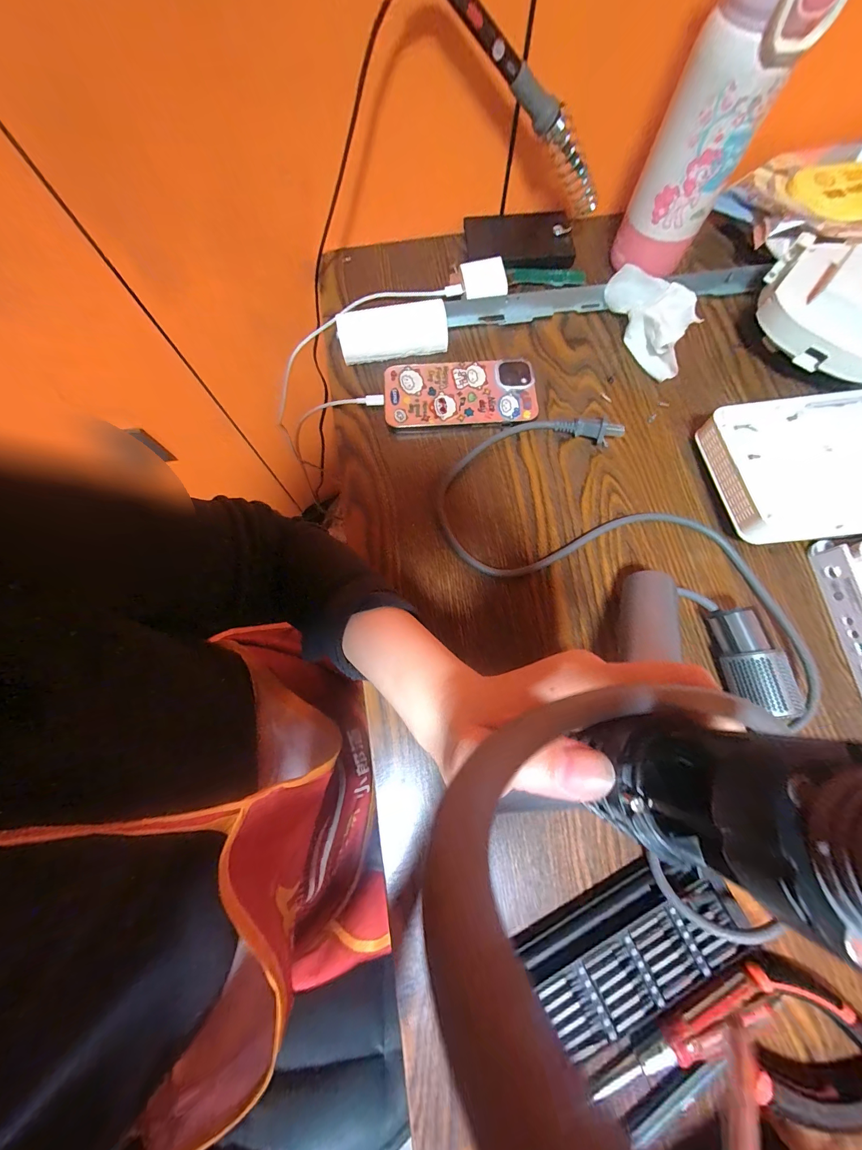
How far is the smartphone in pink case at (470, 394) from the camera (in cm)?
34.6
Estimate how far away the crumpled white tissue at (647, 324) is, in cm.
35.4
